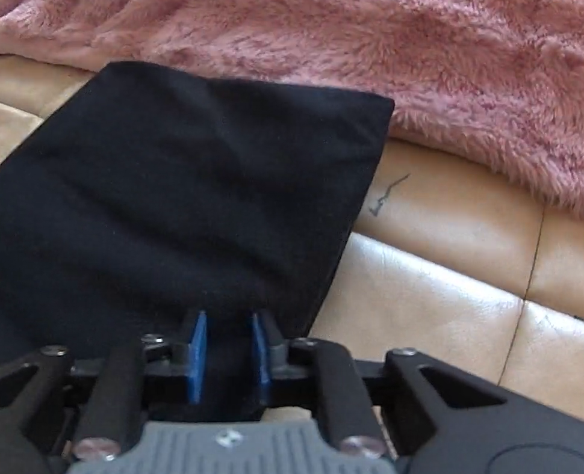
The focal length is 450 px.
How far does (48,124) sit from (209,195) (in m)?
0.14

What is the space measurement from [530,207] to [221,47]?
22.5 centimetres

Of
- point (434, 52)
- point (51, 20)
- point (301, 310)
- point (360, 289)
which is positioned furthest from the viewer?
point (51, 20)

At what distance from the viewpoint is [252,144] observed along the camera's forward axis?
221 mm

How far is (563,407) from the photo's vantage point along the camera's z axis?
15.9 centimetres

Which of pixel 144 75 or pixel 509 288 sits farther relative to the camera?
pixel 144 75

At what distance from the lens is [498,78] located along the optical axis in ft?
0.78

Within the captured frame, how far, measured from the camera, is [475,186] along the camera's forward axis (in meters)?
0.23

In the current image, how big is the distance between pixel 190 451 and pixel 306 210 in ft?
0.49

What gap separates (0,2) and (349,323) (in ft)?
1.67

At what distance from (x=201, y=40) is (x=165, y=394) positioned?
0.919 ft

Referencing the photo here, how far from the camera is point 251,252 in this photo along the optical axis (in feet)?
0.64

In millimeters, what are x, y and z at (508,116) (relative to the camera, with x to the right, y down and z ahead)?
(124, -65, 225)

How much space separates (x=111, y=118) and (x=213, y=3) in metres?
0.14

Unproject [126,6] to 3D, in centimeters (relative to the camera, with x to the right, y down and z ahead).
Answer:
(-14.1, -20.2, 33.5)

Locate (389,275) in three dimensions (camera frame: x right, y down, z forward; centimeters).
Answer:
(4.6, 1.8, 20.7)

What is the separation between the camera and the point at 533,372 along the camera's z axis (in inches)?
6.76

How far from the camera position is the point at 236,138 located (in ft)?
0.74

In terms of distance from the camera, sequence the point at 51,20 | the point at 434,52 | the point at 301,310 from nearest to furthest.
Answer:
1. the point at 301,310
2. the point at 434,52
3. the point at 51,20

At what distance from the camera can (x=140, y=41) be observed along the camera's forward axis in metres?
0.33

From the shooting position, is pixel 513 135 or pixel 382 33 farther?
pixel 382 33

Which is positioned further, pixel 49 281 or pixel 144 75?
pixel 144 75

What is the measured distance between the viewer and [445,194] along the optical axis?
228mm
